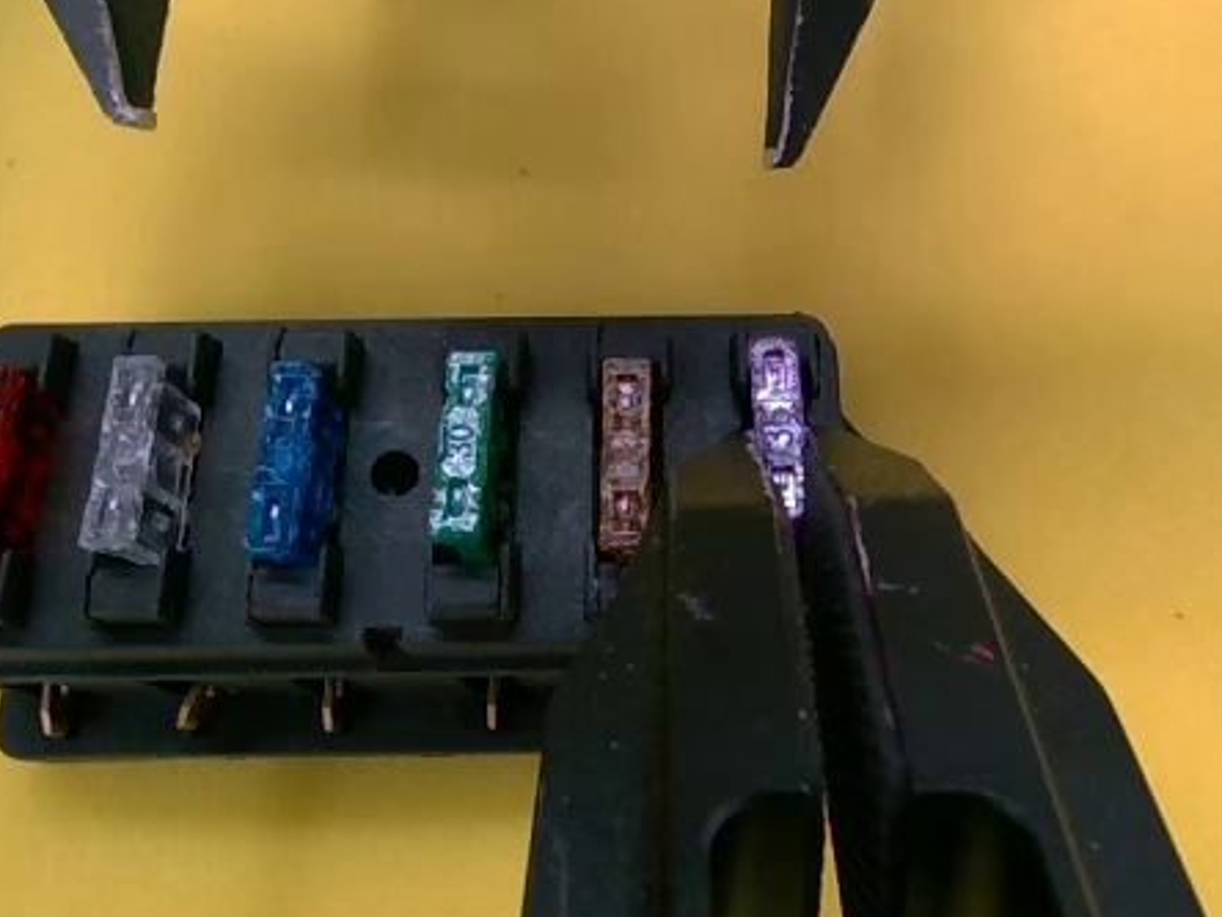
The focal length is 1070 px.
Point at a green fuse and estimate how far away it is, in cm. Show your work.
Position in the image: (469, 458)
Endpoints: (463, 563), (470, 351)
Size in the image = sqrt((470 - 463)^2 + (563 - 351)^2) = 212 px
True size: about 2.0 cm
Distance = focal length * true size / size in the image = 1070 * 2.0 / 212 = 10.1 cm
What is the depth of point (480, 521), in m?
0.10
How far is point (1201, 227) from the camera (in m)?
0.15
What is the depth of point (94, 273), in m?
0.14
